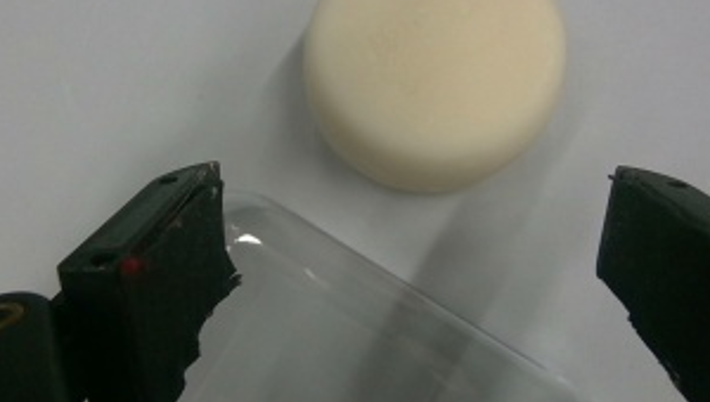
the point at [424, 187] camera range ... 135 millimeters
camera depth of the point at [190, 154] ... 163 millimeters
the point at [195, 147] depth value ... 163 millimeters
the point at [592, 50] depth value ... 156 millimeters
point-to-point distance the point at [708, 268]–the point at [462, 242] ... 82 millimeters
distance from camera to the point at [708, 268] ... 70 millimeters
the point at [704, 41] z-depth ... 153 millimeters
